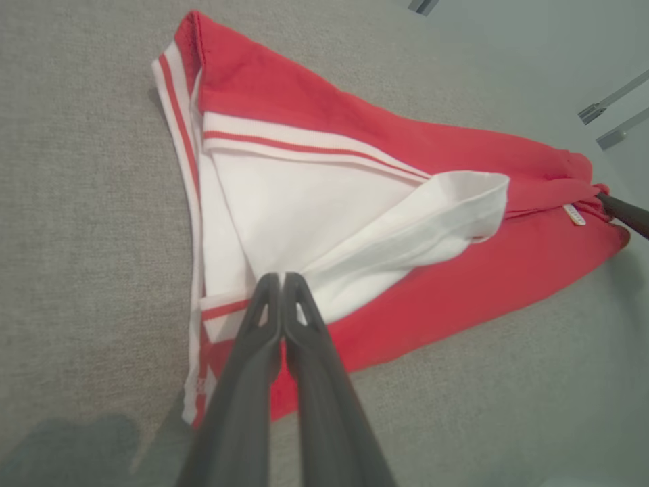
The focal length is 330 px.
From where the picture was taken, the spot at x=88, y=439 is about 9.7 centimeters away.
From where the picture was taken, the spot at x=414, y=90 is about 29.7 centimeters away.
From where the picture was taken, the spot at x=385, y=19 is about 35.0 centimeters away.
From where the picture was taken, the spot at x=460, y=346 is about 20.7 centimeters away.
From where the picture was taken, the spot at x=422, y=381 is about 18.3 centimeters away.
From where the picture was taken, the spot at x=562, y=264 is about 28.6 centimeters away.
